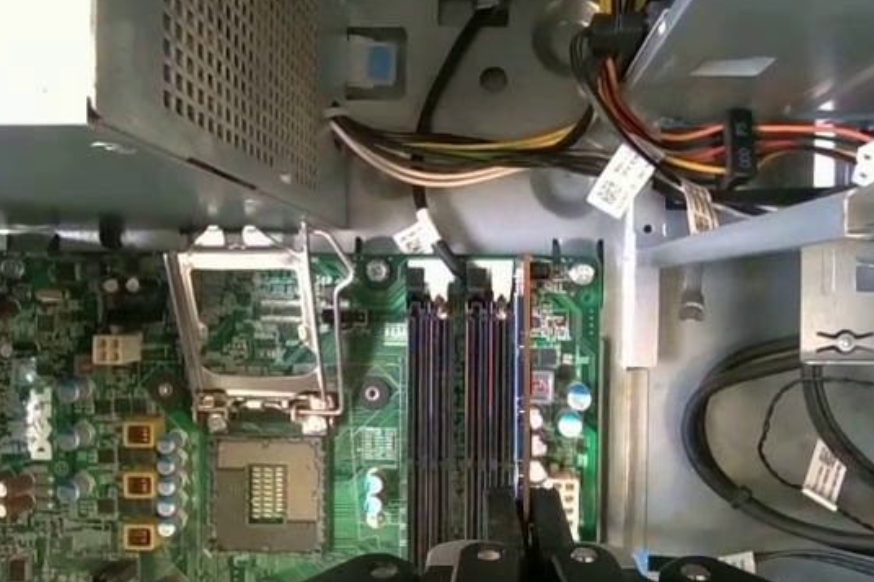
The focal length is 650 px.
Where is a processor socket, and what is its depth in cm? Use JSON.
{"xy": [268, 489], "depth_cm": 23.1}
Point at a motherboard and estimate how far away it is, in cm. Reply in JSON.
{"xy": [52, 400], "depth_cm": 23.3}
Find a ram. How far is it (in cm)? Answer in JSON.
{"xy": [525, 383], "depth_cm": 22.1}
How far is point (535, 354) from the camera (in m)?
0.23
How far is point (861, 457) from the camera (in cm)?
20.5
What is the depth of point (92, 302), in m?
0.23
